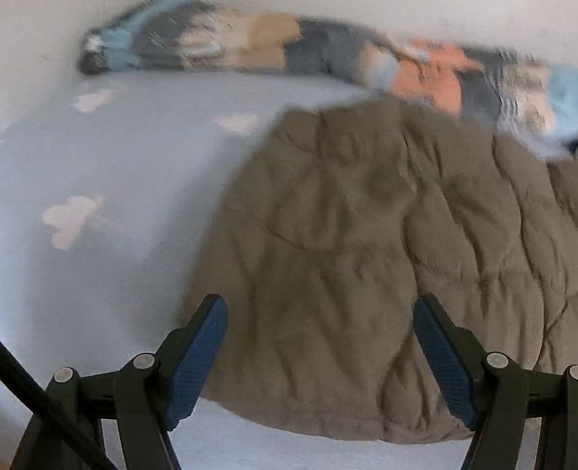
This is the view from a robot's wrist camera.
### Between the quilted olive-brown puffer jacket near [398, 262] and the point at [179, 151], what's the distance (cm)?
Close to 36cm.

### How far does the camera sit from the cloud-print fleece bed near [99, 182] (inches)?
Somewhere near 14in.

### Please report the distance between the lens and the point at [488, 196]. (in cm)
21cm or so.

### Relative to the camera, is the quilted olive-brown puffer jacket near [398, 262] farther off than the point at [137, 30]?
No

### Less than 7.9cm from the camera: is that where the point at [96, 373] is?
No

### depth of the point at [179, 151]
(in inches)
Roughly 16in from the viewpoint.

